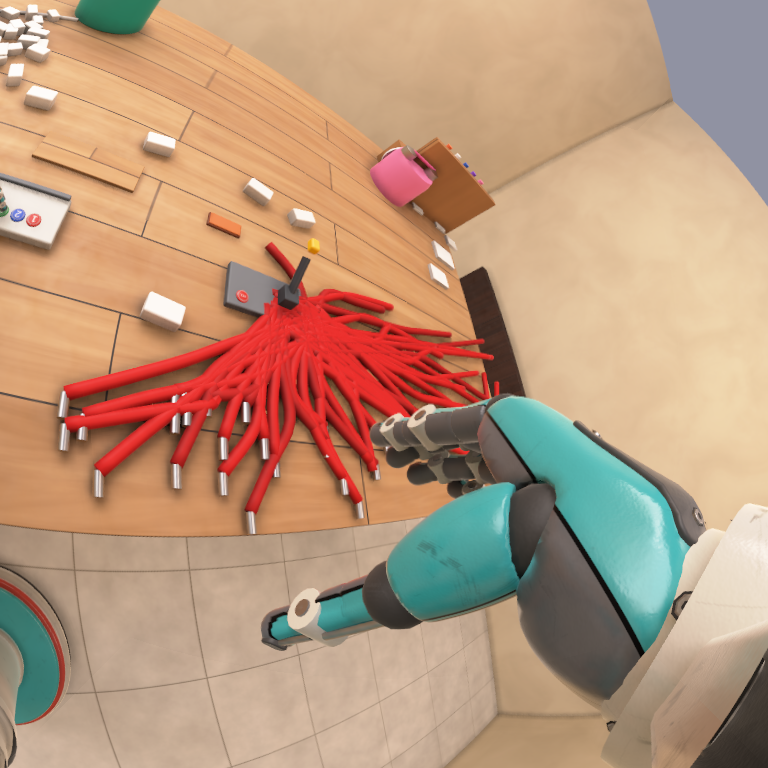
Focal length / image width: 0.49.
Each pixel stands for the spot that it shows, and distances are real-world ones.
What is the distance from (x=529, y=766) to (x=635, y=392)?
2.024 metres

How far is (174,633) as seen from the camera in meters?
0.784

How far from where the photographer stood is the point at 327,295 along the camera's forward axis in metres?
0.621

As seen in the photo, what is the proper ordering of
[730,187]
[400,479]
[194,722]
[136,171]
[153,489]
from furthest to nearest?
[730,187], [194,722], [400,479], [136,171], [153,489]

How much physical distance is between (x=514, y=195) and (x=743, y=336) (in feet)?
5.896

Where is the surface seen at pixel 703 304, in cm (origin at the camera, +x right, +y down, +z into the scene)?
(169.6, -42.2, 145.2)

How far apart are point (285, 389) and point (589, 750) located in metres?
2.198

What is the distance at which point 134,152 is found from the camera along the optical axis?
1.319 feet

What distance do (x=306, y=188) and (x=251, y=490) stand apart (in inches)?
24.47

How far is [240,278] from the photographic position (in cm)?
48.8

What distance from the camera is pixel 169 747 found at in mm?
574

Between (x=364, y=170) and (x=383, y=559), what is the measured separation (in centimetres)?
149.2

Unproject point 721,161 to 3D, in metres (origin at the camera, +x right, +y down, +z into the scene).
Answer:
(2.089, -1.377, 1.345)

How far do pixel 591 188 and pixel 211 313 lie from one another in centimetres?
250.1

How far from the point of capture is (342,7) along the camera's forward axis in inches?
45.29

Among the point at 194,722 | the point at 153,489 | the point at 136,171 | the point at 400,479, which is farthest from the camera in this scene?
the point at 194,722

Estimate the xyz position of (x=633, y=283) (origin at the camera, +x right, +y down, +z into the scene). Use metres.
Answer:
(1.410, -0.568, 1.744)

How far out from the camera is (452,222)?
1.248 metres

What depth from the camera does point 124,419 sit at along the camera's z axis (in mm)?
308

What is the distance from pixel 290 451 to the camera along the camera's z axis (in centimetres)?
47.5

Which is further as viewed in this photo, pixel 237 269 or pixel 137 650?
pixel 137 650

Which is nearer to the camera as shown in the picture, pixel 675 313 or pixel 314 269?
pixel 314 269

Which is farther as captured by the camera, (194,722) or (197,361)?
(194,722)
